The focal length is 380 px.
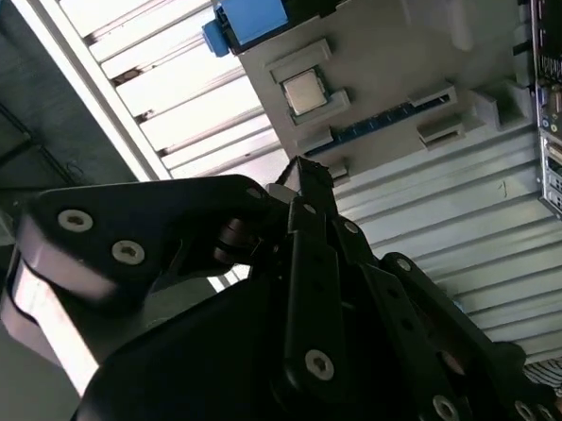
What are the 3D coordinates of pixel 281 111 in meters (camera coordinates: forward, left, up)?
(0.351, -0.001, 0.093)

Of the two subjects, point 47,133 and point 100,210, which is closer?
point 100,210

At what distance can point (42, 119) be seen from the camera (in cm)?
123.0

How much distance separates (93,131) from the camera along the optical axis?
125.2cm

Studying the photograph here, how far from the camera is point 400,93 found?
13.39 inches

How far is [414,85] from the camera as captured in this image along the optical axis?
0.336 metres

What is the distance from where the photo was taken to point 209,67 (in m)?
0.340

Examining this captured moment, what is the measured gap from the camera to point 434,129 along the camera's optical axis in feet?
1.121

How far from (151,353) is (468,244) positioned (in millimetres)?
449

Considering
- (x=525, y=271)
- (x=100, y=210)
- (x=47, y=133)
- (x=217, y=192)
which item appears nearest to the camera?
(x=100, y=210)

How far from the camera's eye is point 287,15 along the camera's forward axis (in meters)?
0.176

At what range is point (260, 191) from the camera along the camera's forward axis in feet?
0.385

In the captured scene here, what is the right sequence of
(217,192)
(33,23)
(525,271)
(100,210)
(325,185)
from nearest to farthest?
1. (100,210)
2. (217,192)
3. (325,185)
4. (33,23)
5. (525,271)

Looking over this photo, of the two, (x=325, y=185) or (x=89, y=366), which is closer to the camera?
(x=89, y=366)

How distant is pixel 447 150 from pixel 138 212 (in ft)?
1.180

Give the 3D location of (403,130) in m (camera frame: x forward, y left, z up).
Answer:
(0.358, -0.118, 0.077)

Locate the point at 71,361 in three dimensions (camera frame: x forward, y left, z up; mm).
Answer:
(68, 38, -28)

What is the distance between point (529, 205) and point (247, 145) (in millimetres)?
312

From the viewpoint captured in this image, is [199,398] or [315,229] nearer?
[199,398]

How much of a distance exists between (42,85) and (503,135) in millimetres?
1306

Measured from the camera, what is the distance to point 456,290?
0.478 metres

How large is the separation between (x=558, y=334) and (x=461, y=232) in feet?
0.803

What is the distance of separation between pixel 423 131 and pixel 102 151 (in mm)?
1213
